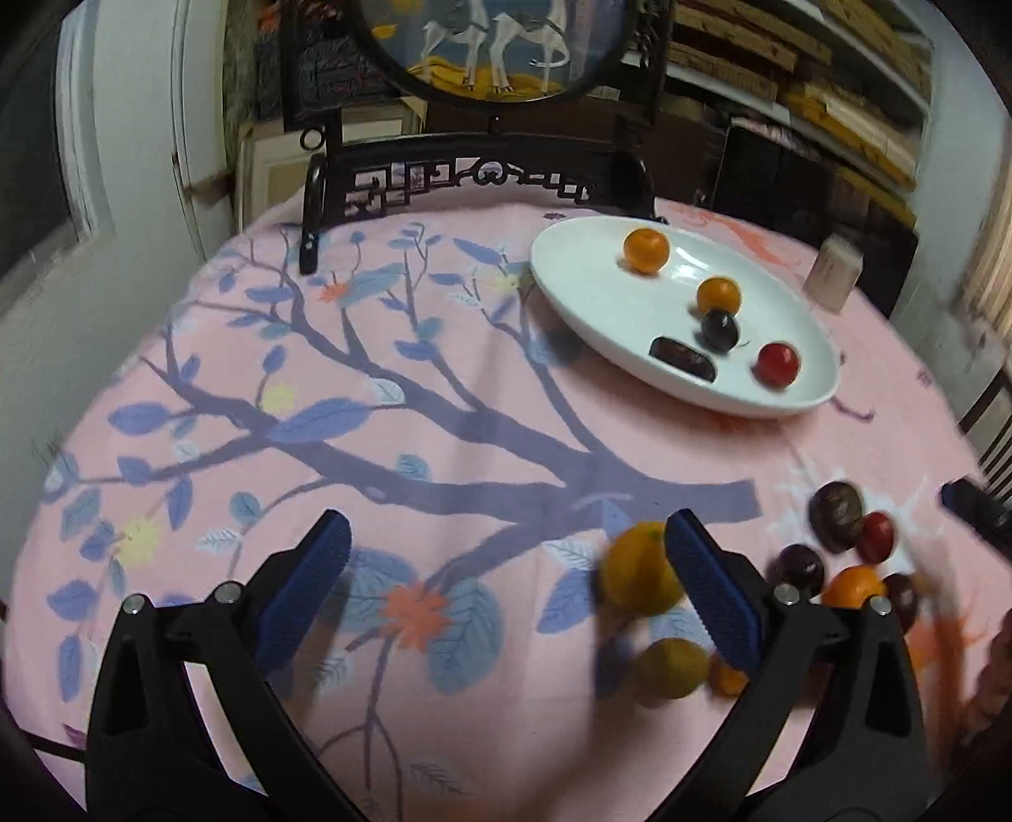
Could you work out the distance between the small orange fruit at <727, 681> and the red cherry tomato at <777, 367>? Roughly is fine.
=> Approx. 8 in
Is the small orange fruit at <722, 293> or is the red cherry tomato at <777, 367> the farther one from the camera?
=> The small orange fruit
